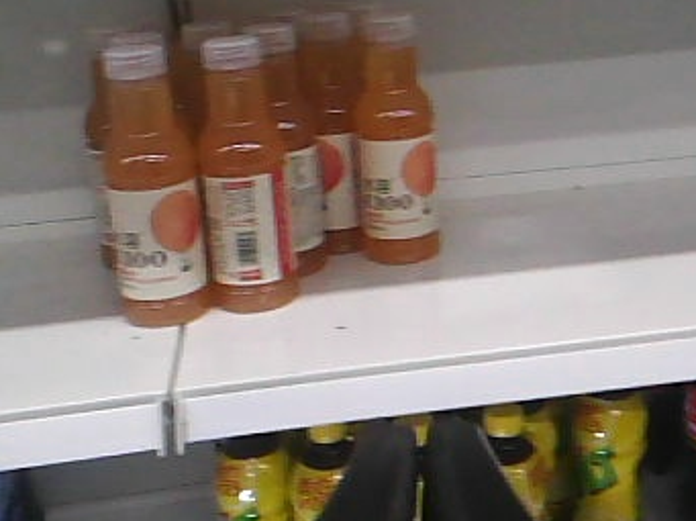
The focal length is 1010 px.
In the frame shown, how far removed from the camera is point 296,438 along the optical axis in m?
0.81

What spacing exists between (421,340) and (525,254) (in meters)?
0.17

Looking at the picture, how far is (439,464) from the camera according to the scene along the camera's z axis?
10.3 cm

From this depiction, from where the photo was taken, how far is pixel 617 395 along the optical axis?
0.84 m

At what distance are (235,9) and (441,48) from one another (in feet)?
0.62

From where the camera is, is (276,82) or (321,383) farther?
(276,82)

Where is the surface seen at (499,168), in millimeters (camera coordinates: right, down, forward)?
(146, -89, 973)

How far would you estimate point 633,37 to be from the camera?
94.2 centimetres

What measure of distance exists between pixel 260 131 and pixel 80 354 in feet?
0.64

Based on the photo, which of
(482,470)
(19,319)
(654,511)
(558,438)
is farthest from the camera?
(654,511)

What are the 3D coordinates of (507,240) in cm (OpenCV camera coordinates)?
(13.4, -1.7, 85.0)

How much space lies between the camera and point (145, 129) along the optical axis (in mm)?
699

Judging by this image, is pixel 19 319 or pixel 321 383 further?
pixel 19 319

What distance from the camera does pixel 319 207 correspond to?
0.81 metres

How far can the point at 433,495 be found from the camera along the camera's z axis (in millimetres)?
98

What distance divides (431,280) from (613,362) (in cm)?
17.4

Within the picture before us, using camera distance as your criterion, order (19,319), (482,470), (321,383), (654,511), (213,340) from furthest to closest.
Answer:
(654,511) > (19,319) > (213,340) > (321,383) > (482,470)

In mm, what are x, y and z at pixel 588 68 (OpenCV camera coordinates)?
(229, -183, 949)

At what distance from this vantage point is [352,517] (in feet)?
0.31

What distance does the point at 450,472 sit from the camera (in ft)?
0.33

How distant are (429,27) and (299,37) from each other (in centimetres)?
17.2

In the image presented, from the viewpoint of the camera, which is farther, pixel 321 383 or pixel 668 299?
pixel 668 299

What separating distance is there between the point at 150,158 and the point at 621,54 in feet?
1.58
